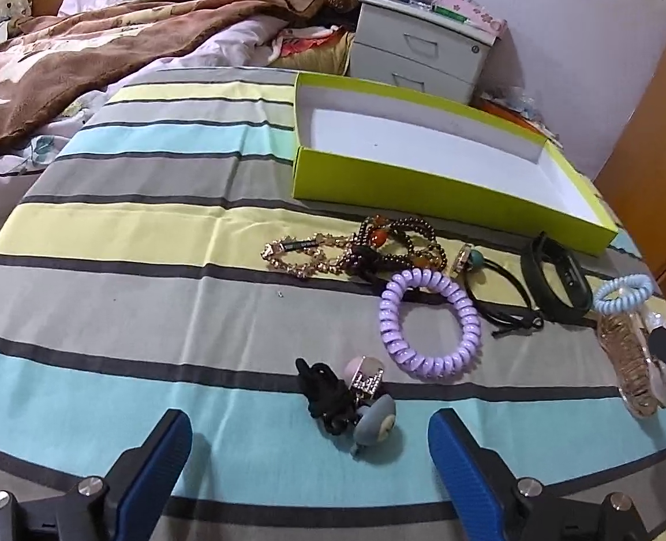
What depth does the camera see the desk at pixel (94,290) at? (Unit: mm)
142 mm
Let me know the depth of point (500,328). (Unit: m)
0.178 m
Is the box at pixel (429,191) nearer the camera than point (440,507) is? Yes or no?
no
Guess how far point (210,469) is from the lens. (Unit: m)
0.105 m
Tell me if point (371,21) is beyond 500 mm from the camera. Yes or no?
yes
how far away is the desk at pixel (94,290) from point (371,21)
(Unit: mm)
1082 mm
